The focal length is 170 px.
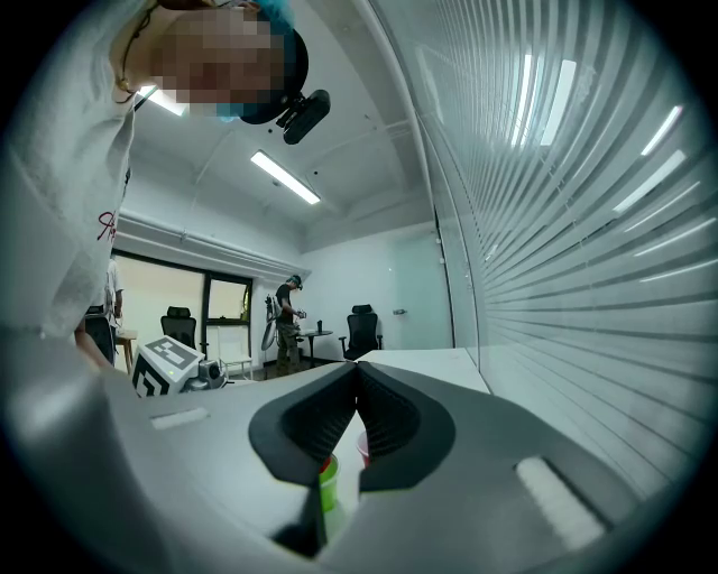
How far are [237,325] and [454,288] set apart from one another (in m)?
3.76

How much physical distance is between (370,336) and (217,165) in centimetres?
402.0

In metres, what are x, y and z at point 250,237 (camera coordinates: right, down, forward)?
(-2.182, -0.865, 3.081)

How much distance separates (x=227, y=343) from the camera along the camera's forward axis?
7.180 ft

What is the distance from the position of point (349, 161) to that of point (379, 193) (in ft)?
3.54

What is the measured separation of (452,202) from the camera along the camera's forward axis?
0.73 metres

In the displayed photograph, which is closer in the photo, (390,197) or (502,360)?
(502,360)

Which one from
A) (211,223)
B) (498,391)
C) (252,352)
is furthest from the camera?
(252,352)

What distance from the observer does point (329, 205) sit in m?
3.41

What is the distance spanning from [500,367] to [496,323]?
12.7cm

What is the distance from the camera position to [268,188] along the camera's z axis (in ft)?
9.69

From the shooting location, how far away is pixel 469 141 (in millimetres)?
347

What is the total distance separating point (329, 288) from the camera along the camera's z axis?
3661 millimetres

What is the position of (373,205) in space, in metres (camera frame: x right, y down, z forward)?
(0.326, -1.621, 3.550)

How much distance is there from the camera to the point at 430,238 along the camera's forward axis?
2.83 m

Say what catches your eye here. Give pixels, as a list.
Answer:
- standing person (285,318)

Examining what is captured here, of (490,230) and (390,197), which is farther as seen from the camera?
(390,197)

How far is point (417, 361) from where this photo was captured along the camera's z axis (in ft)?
2.67
